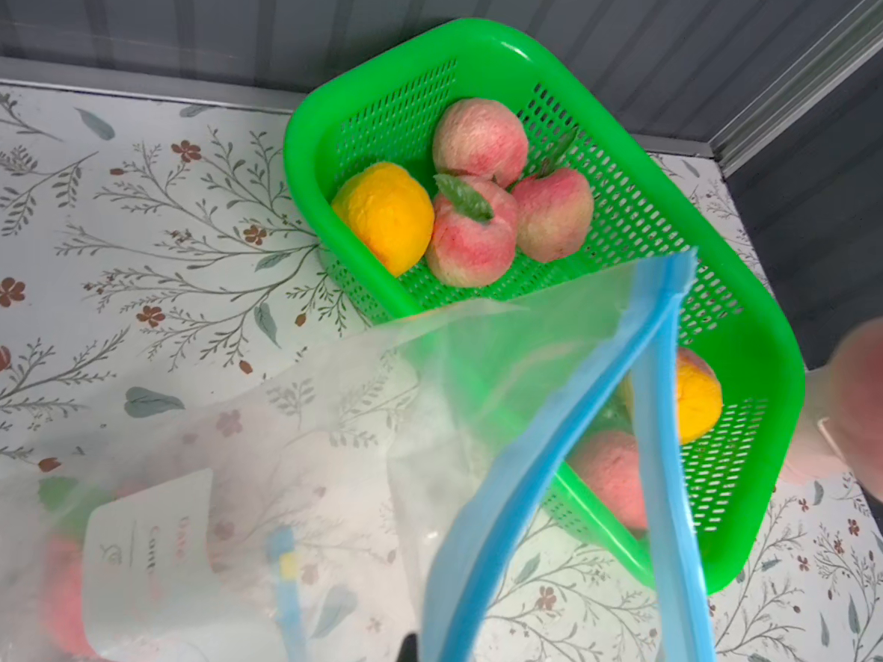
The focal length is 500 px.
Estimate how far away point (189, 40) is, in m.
0.36
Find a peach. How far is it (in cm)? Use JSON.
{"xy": [481, 144], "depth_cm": 37.4}
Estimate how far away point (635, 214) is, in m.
0.42
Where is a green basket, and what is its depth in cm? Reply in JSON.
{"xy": [367, 119], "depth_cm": 33.1}
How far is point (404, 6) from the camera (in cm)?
38.5
